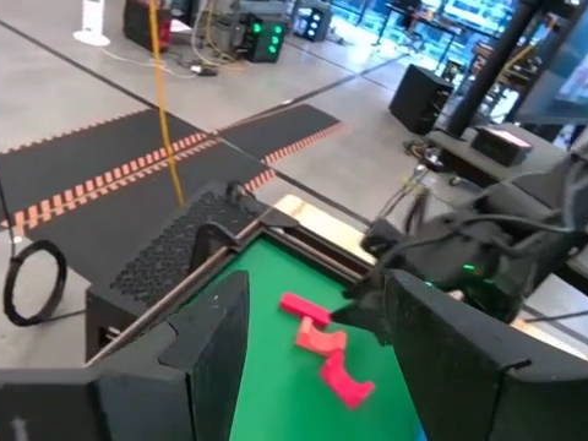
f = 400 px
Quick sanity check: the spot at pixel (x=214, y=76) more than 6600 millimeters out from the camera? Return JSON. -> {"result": false}
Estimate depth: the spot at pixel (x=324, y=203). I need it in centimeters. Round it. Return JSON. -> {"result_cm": 251}
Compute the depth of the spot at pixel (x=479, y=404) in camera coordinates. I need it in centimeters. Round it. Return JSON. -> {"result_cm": 6}
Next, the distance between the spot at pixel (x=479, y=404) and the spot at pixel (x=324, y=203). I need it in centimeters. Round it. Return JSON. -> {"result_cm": 245}
